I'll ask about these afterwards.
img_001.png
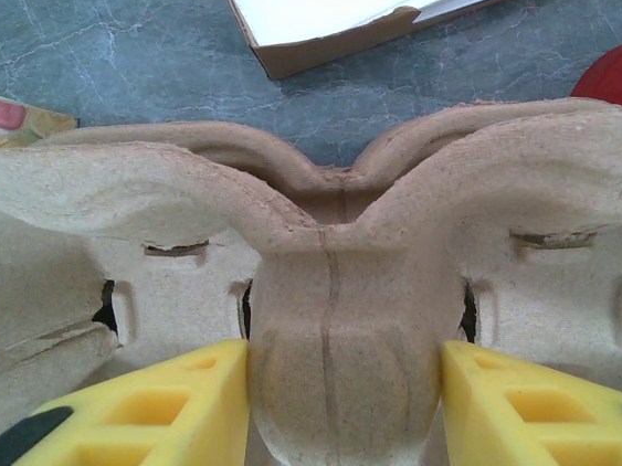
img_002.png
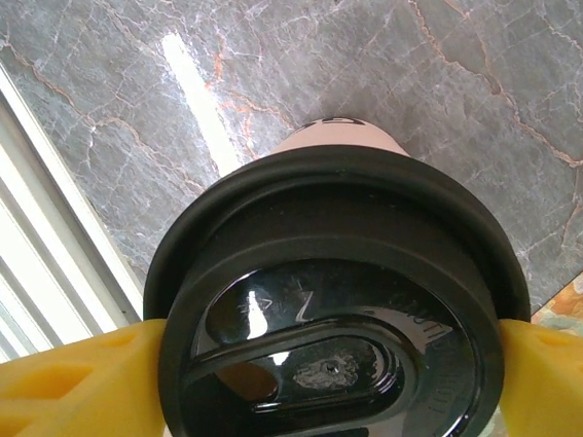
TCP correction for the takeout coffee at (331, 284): 0 cm left, 2 cm up
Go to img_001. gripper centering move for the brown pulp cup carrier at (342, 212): 0 cm left, 2 cm up
